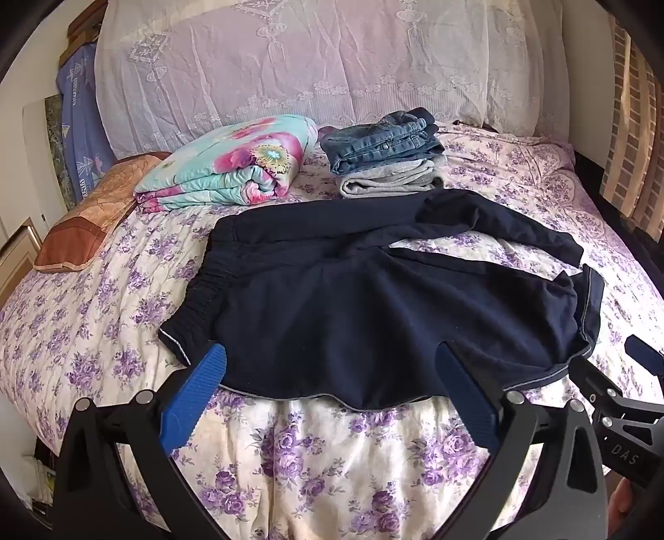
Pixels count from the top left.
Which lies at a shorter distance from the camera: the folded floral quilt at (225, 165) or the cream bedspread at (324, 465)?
the cream bedspread
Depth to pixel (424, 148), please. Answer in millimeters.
417 mm
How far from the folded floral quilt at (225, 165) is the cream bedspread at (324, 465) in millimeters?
531 mm
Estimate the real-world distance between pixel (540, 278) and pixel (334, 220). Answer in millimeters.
309 mm
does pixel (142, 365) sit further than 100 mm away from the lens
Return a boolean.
true
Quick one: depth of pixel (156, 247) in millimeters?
407 mm
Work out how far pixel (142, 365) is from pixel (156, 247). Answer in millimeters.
264 mm
